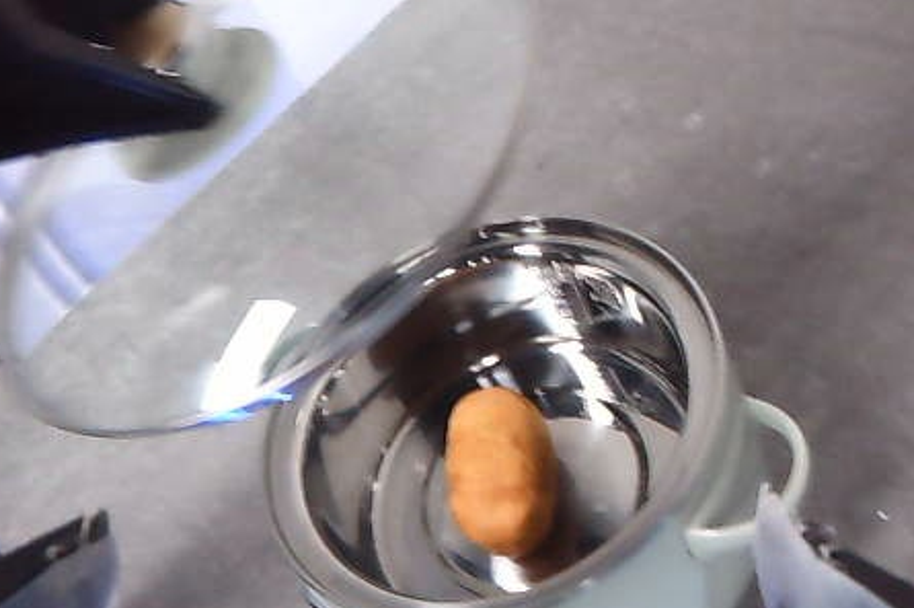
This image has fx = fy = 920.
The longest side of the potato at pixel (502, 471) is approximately 8.7 cm.
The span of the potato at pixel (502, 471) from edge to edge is 5.5 cm.
